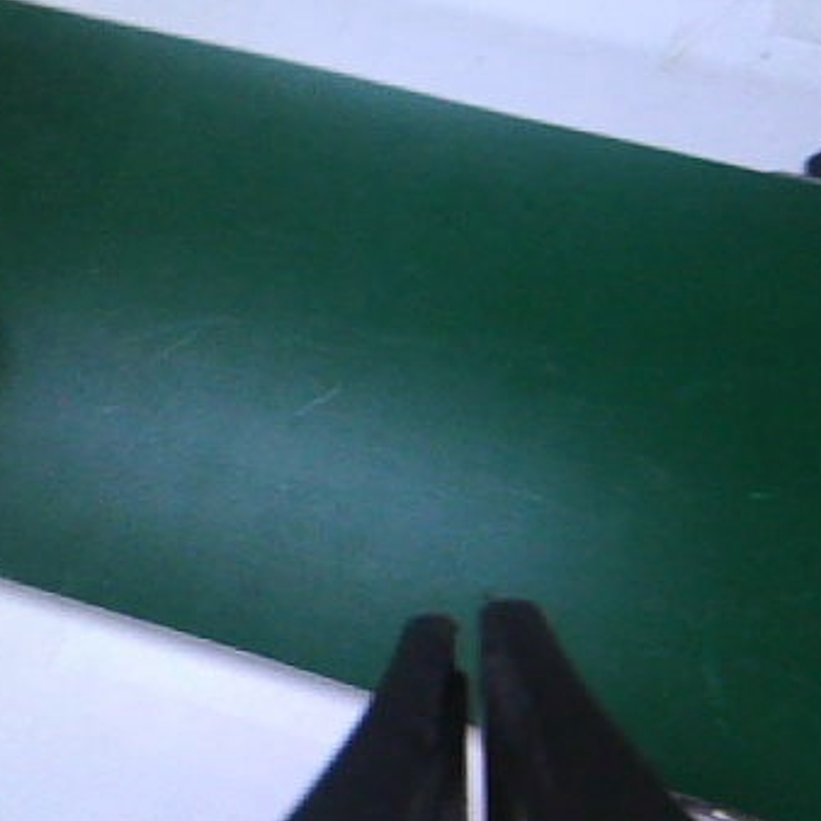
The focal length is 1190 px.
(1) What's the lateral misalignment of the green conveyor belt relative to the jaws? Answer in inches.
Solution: 1.9 left
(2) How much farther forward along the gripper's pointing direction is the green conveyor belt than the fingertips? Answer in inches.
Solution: 6.9
